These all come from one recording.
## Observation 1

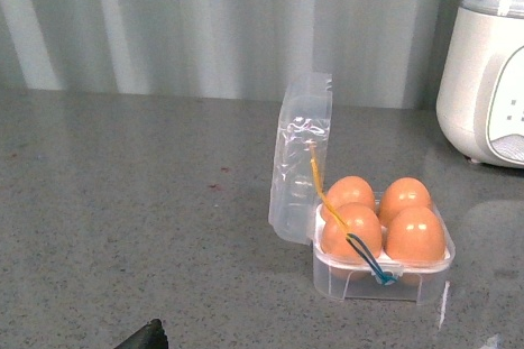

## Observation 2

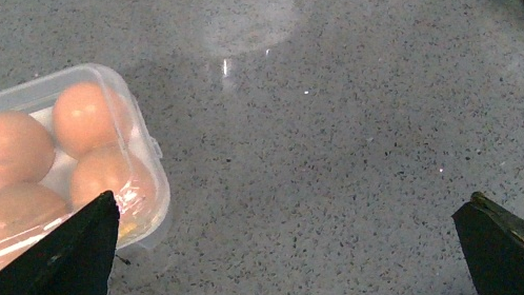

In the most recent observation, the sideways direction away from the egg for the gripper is right.
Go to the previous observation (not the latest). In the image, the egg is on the right.
